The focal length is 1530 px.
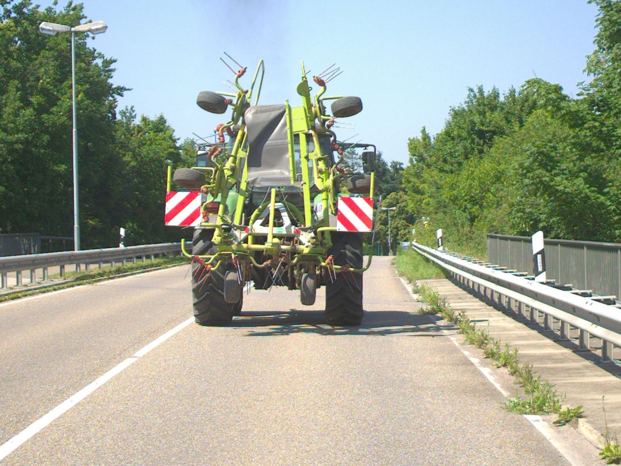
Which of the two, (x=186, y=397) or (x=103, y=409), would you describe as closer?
(x=103, y=409)

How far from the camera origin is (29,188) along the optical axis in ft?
170

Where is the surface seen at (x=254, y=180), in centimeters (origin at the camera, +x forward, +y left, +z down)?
(1881, 69, -65)

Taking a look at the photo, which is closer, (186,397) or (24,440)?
(24,440)

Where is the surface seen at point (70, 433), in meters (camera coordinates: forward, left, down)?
(10.86, 1.70, 1.41)

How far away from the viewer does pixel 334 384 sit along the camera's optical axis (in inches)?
546

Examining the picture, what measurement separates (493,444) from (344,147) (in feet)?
29.7

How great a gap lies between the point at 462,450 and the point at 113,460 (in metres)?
2.27

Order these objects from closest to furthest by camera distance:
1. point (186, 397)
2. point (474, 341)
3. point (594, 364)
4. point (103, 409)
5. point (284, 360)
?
point (103, 409) → point (186, 397) → point (594, 364) → point (284, 360) → point (474, 341)

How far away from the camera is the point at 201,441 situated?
10.5m

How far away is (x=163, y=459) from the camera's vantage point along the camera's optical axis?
9.66m

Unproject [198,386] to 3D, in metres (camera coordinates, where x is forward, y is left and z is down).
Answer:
(13.79, 1.01, 1.37)

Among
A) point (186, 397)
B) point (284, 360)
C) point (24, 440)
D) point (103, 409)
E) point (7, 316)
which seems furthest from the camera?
point (7, 316)

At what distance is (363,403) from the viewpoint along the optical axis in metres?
12.4

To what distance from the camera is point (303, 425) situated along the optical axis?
11.1 m

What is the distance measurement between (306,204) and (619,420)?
32.9 feet

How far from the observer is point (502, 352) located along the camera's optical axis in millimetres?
16184

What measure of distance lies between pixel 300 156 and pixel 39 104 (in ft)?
147

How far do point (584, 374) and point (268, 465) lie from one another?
17.4ft

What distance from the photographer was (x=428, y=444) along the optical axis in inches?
406

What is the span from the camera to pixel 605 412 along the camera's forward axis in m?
11.4

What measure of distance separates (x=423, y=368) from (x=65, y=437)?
5423mm

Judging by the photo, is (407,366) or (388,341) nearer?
(407,366)
